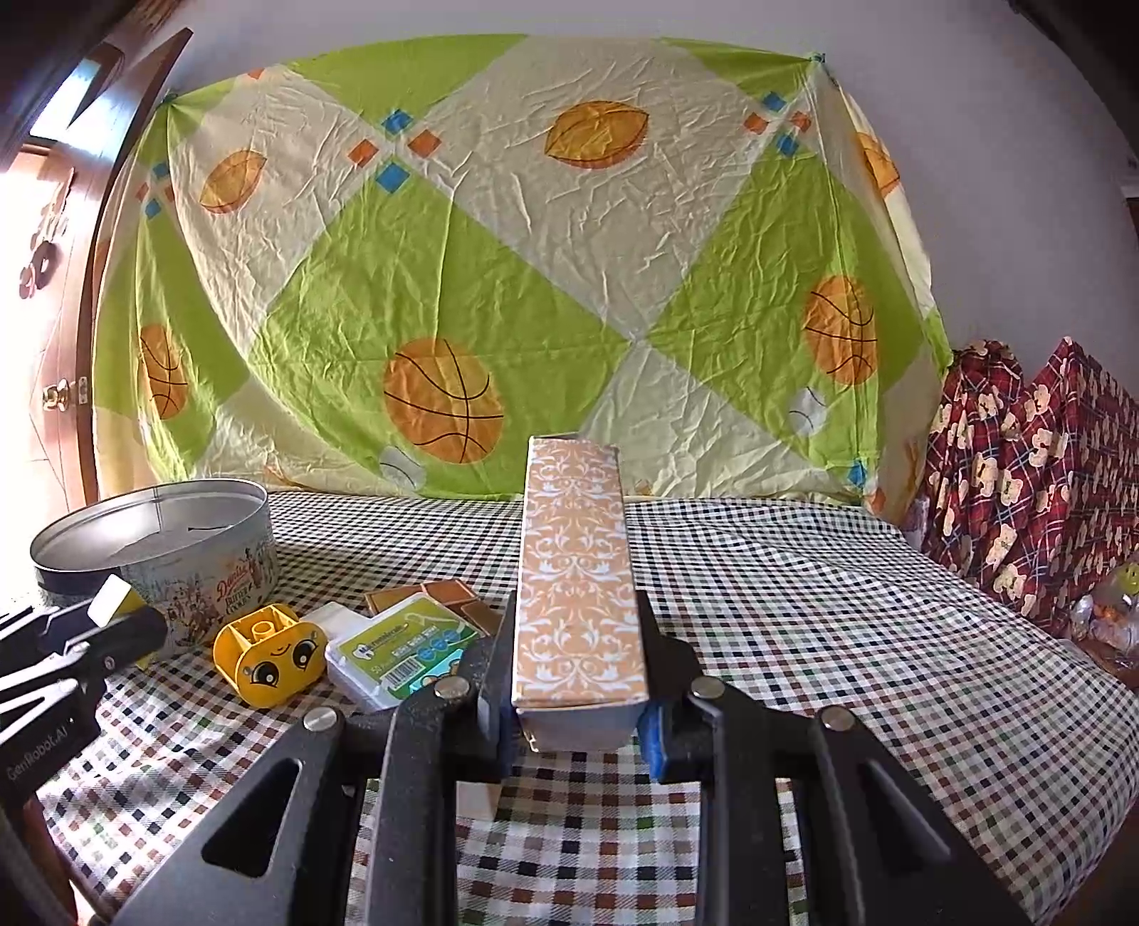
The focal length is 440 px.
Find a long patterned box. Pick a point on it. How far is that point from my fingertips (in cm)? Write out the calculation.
Where the fingertips would meet: pixel (578, 611), depth ≈ 12.9 cm
Long patterned box: pixel (579, 570), depth ≈ 9.4 cm
Ahead = object depth − fingertip depth = 9.4 − 12.9 = -3.5 cm
Right of the fingertips ≈ 0.0 cm
Down from the fingertips ≈ -1.9 cm
Distance = √(ahead² + right² + down²) = √((-3.5)² + 0.0² + (-1.9)²) = 4.0 cm
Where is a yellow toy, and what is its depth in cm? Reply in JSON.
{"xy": [275, 656], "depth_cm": 16.9}
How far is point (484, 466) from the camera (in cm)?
55.3
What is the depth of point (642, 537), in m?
0.46
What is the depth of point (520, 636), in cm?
8.2
